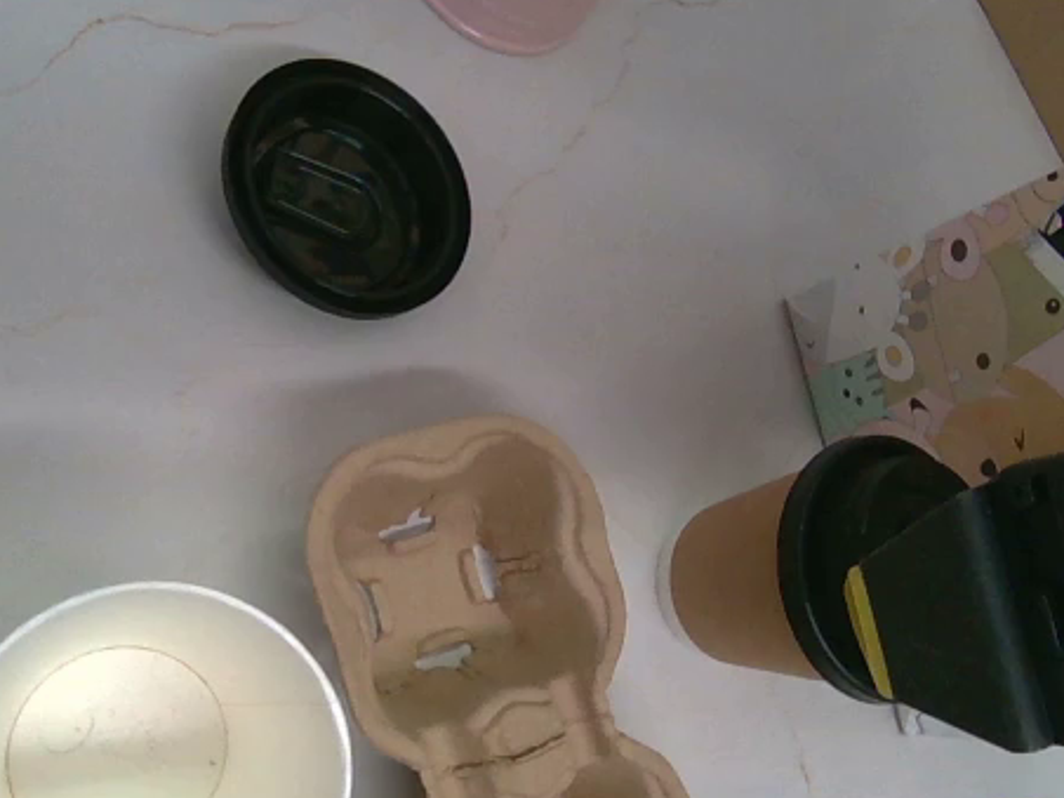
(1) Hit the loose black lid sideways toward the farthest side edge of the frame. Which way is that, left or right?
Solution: Right
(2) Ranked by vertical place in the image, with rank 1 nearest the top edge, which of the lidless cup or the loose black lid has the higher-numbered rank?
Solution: The lidless cup
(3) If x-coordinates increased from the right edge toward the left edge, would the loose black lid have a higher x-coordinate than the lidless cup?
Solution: No
